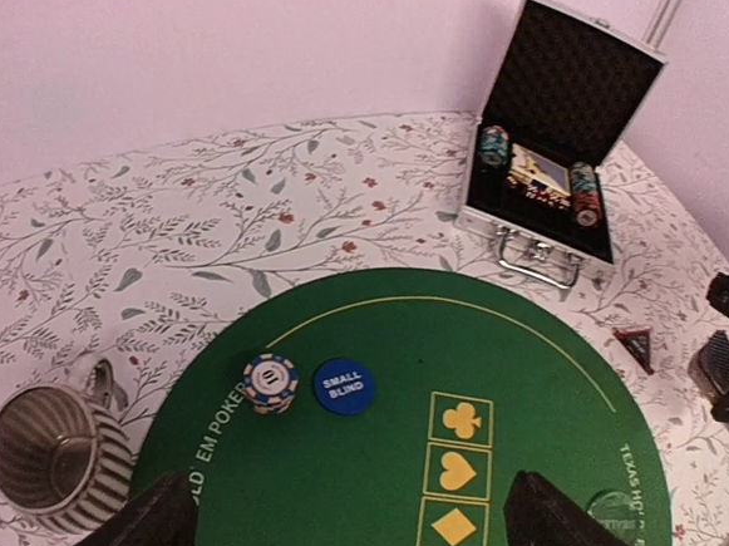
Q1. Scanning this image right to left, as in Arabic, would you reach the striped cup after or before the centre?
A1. After

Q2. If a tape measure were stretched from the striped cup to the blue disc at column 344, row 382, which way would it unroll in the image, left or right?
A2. Right

